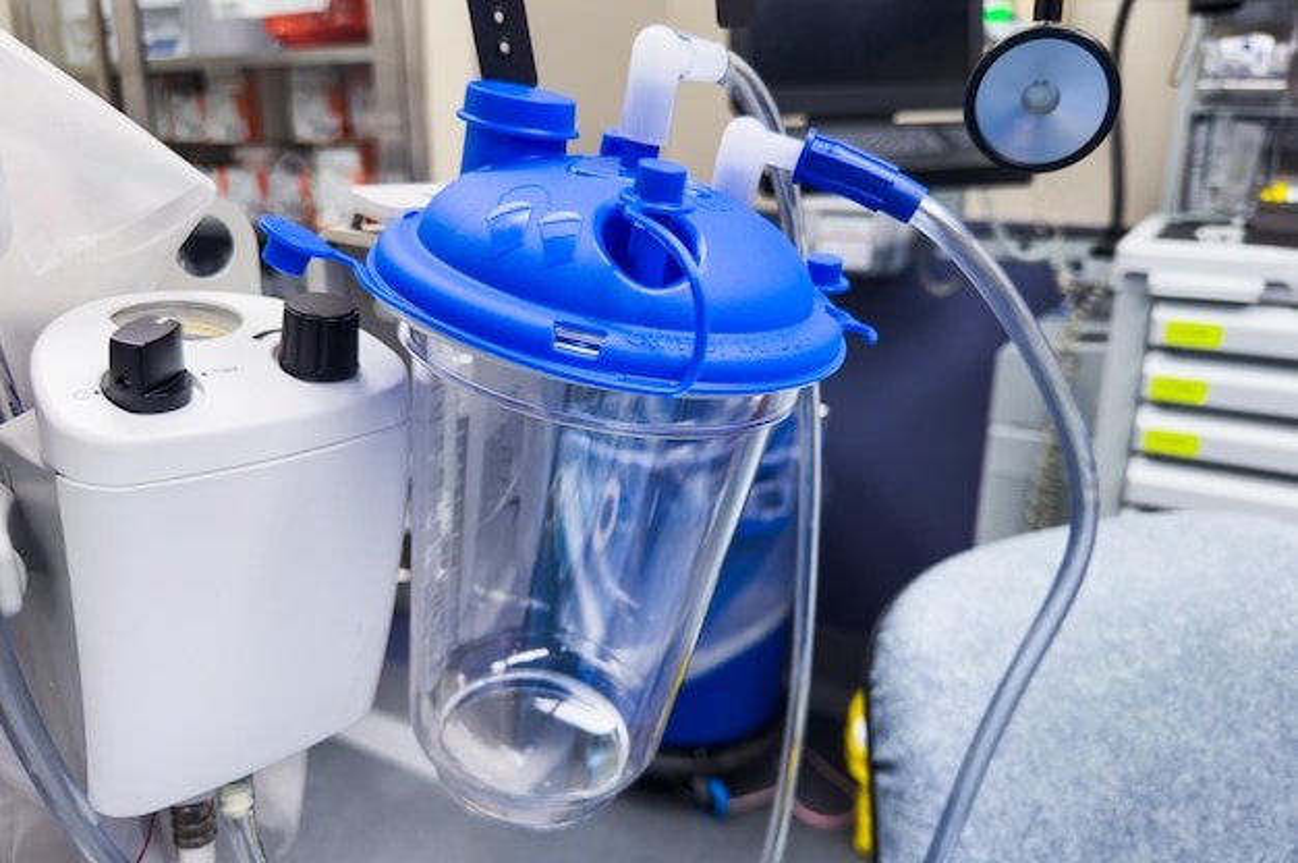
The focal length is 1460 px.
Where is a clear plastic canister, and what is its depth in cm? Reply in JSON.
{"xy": [562, 571], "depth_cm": 52.5}
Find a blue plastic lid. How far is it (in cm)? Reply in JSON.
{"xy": [606, 272], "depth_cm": 38.6}
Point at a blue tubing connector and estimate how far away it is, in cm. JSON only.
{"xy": [857, 177], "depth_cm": 44.1}
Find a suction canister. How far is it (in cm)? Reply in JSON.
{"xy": [575, 442], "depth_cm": 48.6}
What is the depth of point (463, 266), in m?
0.40
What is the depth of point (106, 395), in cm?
40.9
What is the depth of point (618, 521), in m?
0.51
